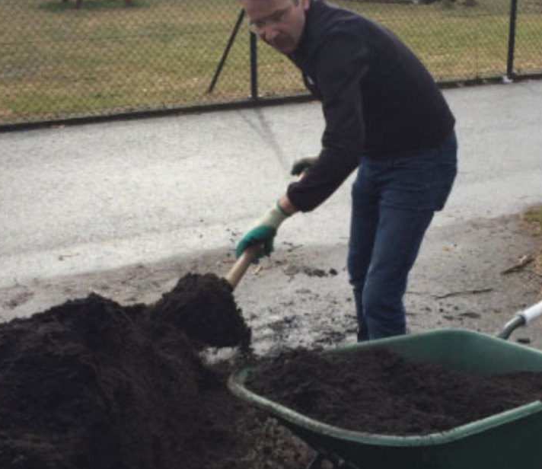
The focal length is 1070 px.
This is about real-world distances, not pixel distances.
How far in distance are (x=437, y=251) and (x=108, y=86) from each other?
6.77m

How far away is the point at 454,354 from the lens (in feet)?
11.8

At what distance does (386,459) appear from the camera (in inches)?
113

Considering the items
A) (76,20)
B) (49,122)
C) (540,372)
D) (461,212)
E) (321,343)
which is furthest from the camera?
(76,20)

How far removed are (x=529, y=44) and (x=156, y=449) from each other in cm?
1309

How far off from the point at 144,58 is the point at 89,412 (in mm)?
11675

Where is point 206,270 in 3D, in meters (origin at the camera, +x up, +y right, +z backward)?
(-0.22, -0.39, -6.58)

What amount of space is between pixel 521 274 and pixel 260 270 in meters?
1.59

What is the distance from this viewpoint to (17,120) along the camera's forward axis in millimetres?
10632

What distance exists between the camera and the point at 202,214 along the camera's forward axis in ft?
25.5

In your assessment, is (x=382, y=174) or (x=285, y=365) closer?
(x=285, y=365)

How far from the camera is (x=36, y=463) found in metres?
3.24

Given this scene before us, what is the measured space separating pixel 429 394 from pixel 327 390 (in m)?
0.33

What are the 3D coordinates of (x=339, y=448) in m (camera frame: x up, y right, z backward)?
(-0.58, 0.19, -2.92)

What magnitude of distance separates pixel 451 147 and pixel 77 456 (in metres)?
1.93

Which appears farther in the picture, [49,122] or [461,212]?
[49,122]

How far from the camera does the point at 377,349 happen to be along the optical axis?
3530 mm

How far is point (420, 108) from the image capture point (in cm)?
416

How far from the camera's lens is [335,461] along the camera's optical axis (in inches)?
123

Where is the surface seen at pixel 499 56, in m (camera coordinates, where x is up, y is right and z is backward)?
(2.39, 3.09, -14.55)

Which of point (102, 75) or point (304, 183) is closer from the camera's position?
point (304, 183)

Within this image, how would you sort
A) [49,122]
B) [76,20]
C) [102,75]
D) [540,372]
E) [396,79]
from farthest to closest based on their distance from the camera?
[76,20] > [102,75] > [49,122] > [396,79] > [540,372]

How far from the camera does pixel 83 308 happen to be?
3.76 m
